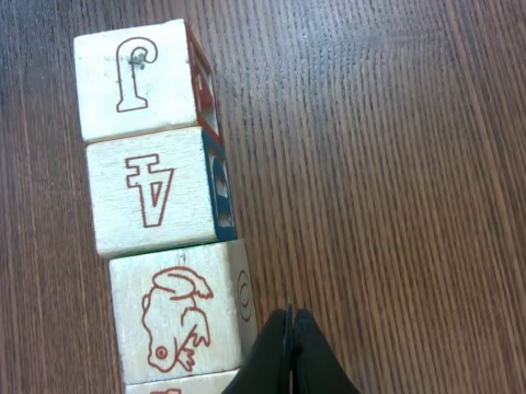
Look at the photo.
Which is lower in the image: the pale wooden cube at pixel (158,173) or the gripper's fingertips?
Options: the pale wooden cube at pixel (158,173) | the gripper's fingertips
the gripper's fingertips
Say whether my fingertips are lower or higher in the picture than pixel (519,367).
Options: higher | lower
higher
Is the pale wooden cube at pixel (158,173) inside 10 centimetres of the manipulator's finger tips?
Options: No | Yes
Yes
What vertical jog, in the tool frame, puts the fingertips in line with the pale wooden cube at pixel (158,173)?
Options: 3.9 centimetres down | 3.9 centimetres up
3.9 centimetres up
